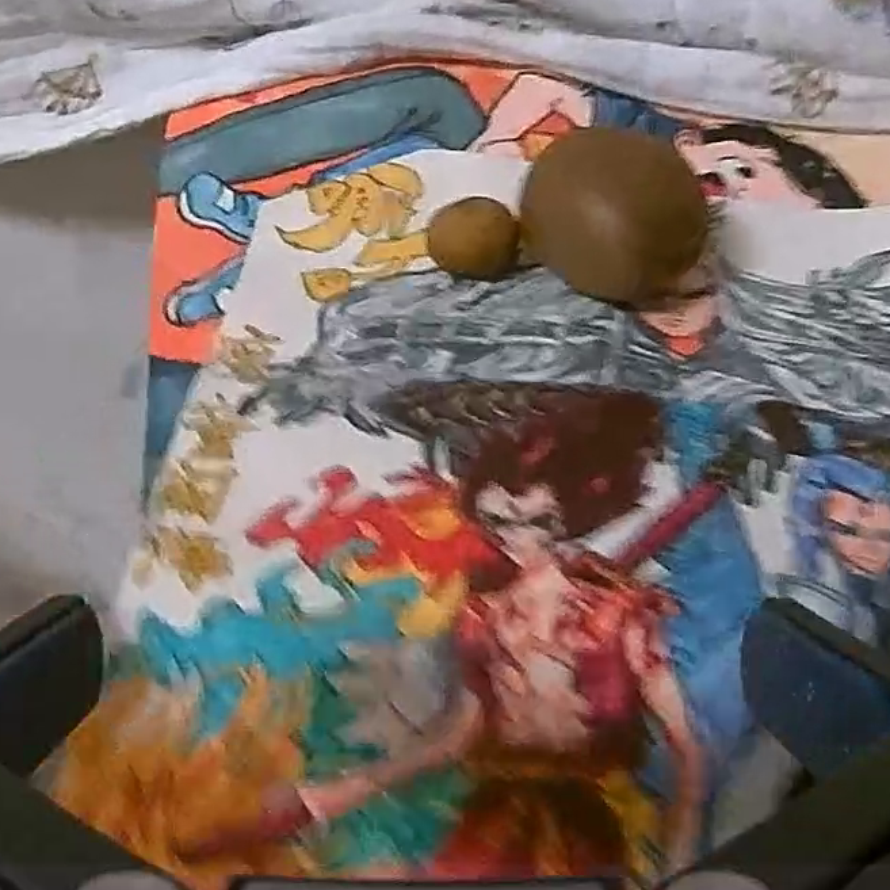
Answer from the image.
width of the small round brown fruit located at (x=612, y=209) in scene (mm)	60
